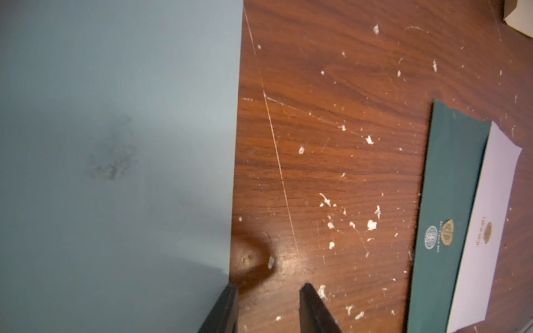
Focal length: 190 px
### Should the jaws be shifted right to match up with the gold seal located at (x=447, y=232)? Return a boolean.
true

### The gripper needs to line up with the cream envelope; what side-to-side move does that take, in mm?
256 to the right

### In the approach direction, what's the distance between the fingertips and the gold seal located at (x=447, y=232), in mm? Number only.
79

### how much further does the gripper need to advance to be level with the cream envelope
Use mm. Number only.
108

